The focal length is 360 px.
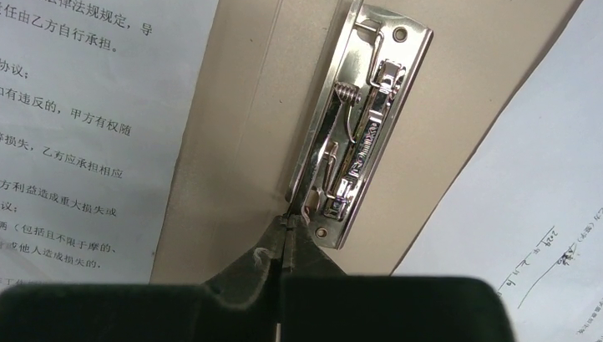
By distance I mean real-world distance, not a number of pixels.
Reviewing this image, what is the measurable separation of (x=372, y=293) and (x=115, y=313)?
2.3cm

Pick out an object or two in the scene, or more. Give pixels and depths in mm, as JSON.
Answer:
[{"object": "folder", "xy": [252, 103], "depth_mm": 138}]

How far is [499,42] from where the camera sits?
0.465 feet

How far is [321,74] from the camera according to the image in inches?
5.42

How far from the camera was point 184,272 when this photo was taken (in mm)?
158

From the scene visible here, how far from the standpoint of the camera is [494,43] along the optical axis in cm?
14.2

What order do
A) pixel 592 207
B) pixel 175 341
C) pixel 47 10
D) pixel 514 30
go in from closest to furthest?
pixel 175 341
pixel 47 10
pixel 514 30
pixel 592 207

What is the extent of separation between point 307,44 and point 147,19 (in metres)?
0.056

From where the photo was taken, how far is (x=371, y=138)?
144 mm

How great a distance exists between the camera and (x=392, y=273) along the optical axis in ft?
0.563

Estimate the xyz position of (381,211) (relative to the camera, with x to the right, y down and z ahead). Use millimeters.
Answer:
(35, 18, 160)

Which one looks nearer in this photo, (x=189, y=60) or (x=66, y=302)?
(x=66, y=302)

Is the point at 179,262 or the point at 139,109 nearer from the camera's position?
the point at 139,109

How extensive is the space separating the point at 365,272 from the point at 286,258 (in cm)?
8.6

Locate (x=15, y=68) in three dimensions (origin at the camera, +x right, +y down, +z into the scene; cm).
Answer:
(-9.7, -3.5, 12.4)

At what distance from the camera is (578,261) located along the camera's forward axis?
183 mm

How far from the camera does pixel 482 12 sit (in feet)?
0.451
